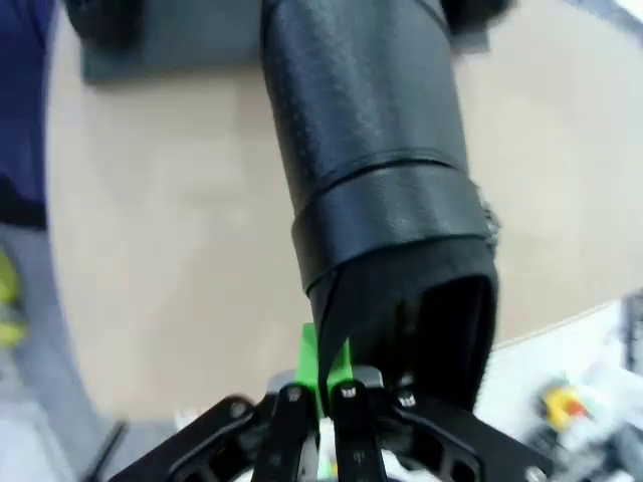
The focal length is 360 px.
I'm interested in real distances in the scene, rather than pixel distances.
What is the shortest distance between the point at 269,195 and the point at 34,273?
51.27 inches

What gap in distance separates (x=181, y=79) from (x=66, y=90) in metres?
0.151

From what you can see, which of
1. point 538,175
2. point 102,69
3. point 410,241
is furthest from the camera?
point 538,175

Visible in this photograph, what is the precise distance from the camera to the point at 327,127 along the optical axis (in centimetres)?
10.8

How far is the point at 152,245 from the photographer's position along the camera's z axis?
0.373 meters

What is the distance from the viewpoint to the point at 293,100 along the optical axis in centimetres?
11.6

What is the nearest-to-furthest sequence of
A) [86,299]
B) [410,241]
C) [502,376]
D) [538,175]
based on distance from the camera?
[410,241], [86,299], [538,175], [502,376]

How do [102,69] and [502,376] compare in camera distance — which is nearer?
[102,69]

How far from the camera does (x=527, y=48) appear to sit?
0.466m

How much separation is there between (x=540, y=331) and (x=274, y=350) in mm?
407

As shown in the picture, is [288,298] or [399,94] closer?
[399,94]

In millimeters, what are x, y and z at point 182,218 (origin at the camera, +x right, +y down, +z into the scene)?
(-156, -32, 379)

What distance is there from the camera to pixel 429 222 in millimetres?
97

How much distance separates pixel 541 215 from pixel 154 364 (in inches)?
22.38

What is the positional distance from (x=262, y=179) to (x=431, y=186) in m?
0.316

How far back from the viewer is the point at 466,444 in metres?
0.077

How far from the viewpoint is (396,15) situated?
0.355 feet

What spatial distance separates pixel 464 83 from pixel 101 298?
53.9 cm

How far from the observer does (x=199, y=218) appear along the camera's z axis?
0.382 metres

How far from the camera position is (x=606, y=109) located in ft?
1.695

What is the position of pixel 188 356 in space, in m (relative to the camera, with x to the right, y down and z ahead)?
(-0.157, 0.127, 0.388)

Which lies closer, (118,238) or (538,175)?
(118,238)

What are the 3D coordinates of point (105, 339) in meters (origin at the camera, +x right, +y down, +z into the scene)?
(-0.257, 0.109, 0.366)
